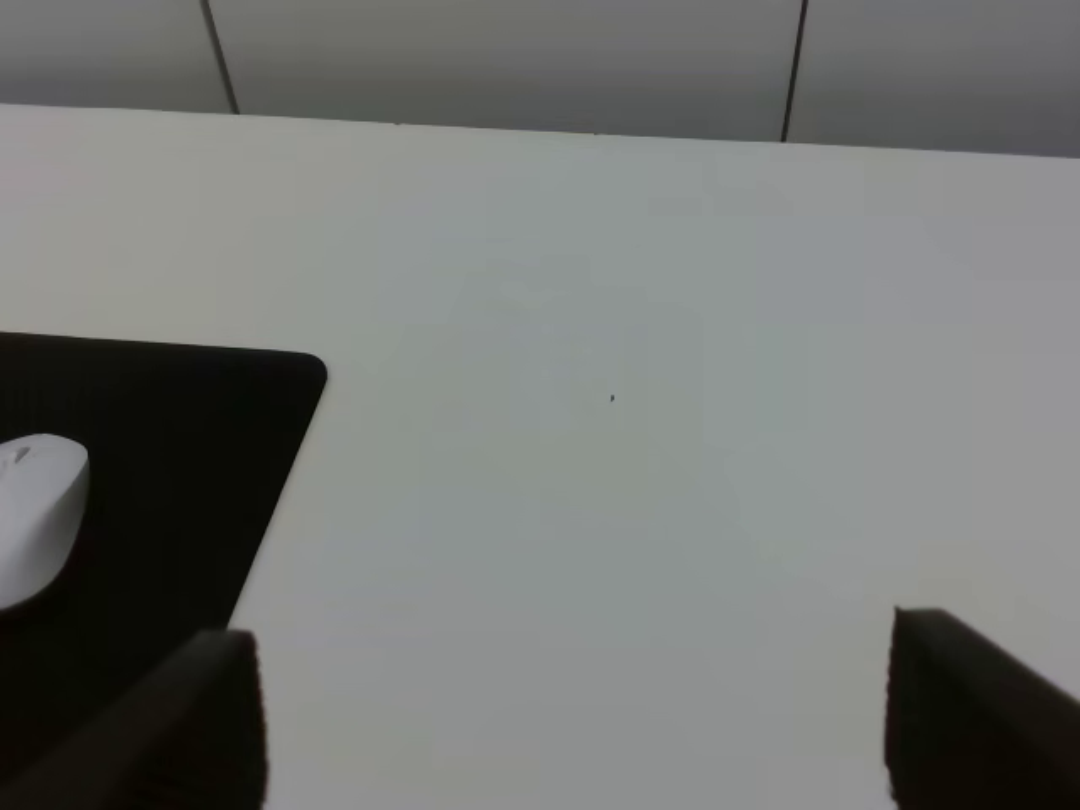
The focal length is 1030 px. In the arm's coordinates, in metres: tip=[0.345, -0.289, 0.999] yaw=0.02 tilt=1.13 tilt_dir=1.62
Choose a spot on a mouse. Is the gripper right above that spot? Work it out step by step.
Mouse: at (34, 515)
Where the gripper would land: below the picture
Offset right in the picture ≈ -0.218 m
Offset up in the picture ≈ 0.202 m
Picture right, in the arm's axes = (cos(yaw), sin(yaw)) = (cos(0.02), sin(0.02)) = (1.000, 0.020)
Picture up, in the arm's axes = (-sin(yaw), cos(yaw)) = (-0.020, 1.000)
Move = offset right * picture right + offset up * picture up = -0.218 * (1.000, 0.020) + 0.202 * (-0.020, 1.000) = (-0.222, 0.198) m
New position = tip + move = (0.345, -0.289) + (-0.222, 0.198) = (0.123, -0.091) m
Length of the move = sqrt((-0.222)^2 + 0.198^2) = 0.297 m
Lined up (within 0.02 m)? 0.297 >= 0.02, so no
